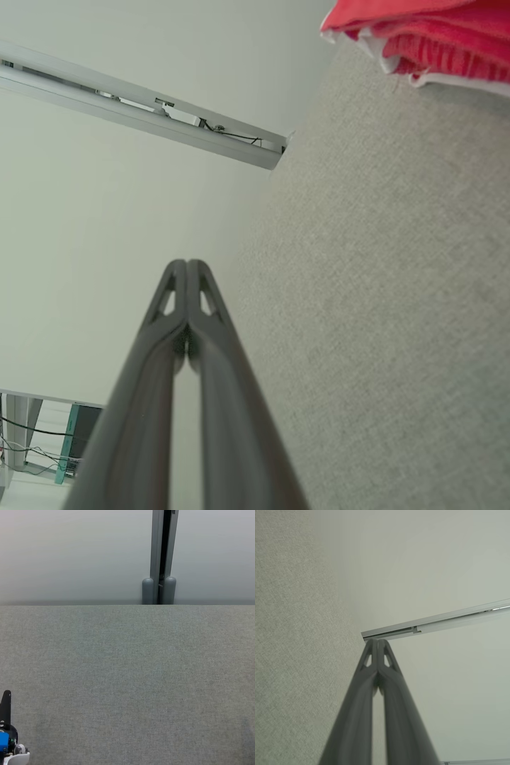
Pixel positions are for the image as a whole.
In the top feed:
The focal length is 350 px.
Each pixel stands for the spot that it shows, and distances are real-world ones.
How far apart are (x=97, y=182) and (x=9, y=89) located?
0.22 m

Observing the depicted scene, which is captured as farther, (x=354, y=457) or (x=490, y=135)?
(x=354, y=457)

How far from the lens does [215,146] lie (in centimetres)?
66.3

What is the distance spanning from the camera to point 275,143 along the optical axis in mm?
685

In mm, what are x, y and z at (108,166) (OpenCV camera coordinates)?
(-286, -177, 643)

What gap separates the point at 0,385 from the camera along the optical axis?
97.5 centimetres

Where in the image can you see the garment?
(505, 42)

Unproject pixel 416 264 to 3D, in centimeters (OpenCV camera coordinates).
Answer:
(7.5, 0.4, 17.8)

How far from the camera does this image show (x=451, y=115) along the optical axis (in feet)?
0.59

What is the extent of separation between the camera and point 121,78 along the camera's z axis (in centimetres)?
55.9

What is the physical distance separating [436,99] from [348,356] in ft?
0.47

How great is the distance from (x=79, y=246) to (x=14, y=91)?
34.0 centimetres

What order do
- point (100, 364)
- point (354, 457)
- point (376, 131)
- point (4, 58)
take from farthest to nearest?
point (100, 364), point (4, 58), point (376, 131), point (354, 457)

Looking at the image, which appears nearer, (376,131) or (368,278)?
(368,278)

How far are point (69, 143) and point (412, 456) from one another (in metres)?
0.68

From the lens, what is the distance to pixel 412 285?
0.18m

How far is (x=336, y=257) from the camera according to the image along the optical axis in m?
0.23

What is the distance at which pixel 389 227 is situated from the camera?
0.20 meters
